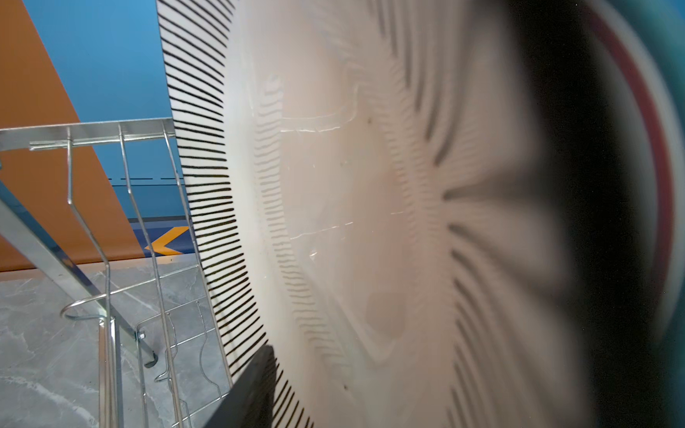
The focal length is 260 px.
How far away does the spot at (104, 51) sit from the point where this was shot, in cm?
24.6 centimetres
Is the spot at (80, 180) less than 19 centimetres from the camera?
no
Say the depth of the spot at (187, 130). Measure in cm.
12.1 centimetres
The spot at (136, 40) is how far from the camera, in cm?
24.7 centimetres
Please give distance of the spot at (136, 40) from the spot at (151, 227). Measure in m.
0.270 metres
